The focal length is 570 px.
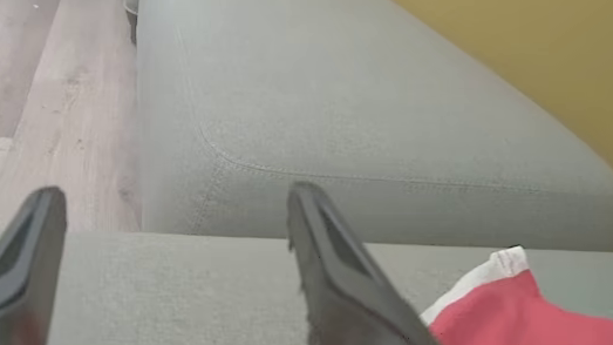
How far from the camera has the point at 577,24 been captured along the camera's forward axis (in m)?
0.958

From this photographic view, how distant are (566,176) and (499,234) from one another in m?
0.121

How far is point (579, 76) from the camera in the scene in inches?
37.25

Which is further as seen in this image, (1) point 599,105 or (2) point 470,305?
(1) point 599,105

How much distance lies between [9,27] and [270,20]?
3.692 feet

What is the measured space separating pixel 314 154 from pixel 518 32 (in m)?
0.597

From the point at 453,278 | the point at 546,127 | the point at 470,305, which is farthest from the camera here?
the point at 546,127

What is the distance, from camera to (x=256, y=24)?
0.944 metres

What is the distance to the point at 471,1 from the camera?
120.9 cm

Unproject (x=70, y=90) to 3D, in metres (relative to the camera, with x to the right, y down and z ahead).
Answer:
(-0.600, -0.210, 1.383)

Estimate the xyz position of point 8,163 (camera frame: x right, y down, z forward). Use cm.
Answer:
(-58.7, -1.6, 104.8)

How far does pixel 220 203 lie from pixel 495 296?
0.997 ft

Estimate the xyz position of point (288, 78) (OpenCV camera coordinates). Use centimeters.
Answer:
(-2.4, -12.3, 75.8)

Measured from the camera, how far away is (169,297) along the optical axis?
1.173ft

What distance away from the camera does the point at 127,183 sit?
109.4 centimetres

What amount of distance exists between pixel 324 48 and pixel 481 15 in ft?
1.403

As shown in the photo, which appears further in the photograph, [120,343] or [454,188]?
[454,188]

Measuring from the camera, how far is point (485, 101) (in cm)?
86.3

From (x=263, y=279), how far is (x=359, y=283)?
325mm

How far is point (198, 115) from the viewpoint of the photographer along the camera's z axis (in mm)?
683

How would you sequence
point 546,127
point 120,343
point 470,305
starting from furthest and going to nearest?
point 546,127
point 470,305
point 120,343

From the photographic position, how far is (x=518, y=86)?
3.467 ft
